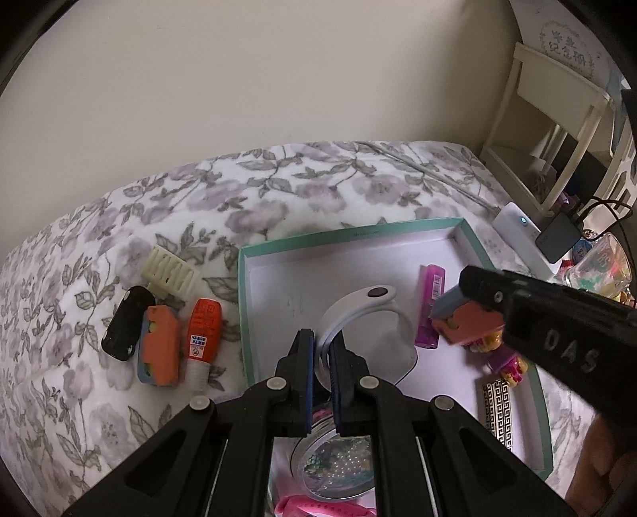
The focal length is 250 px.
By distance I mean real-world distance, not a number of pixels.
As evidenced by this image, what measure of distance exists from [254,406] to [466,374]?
0.605 feet

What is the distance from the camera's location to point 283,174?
0.30 metres

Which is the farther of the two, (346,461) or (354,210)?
(354,210)

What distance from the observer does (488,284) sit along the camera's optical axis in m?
0.10

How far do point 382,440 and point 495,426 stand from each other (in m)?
0.17

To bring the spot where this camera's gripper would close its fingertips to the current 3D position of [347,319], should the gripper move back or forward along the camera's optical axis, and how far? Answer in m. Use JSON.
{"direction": "back", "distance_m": 0.021}

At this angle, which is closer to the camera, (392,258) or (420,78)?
(392,258)

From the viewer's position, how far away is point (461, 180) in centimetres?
31.3

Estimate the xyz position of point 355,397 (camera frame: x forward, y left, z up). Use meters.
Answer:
(0.076, -0.013, -0.043)

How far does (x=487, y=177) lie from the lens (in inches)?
12.93

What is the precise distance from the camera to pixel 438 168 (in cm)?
32.7

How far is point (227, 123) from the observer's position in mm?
305

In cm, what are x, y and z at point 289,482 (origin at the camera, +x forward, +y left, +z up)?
(12.8, 2.0, -15.2)

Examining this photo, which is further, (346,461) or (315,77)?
(315,77)

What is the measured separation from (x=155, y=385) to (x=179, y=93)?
0.38 meters

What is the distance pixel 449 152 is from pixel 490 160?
147mm

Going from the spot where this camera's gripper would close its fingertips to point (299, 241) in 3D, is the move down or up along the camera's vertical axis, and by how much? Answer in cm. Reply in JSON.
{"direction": "up", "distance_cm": 6.2}

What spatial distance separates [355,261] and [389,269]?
0.110 ft

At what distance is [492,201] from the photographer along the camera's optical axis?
0.29m

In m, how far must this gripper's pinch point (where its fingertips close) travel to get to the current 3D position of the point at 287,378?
0.05

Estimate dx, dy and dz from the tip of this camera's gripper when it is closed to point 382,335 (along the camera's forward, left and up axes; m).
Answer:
(0.011, -0.040, -0.003)

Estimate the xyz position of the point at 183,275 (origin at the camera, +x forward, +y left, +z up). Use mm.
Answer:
(190, 116, -2)

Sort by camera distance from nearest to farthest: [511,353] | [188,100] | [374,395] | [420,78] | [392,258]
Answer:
[374,395] < [511,353] < [392,258] < [188,100] < [420,78]

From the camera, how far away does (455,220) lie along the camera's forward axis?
22.9 cm

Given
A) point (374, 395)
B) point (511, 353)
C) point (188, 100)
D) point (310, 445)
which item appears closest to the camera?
point (374, 395)

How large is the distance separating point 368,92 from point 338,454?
17.46 inches

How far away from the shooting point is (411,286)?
0.21 metres
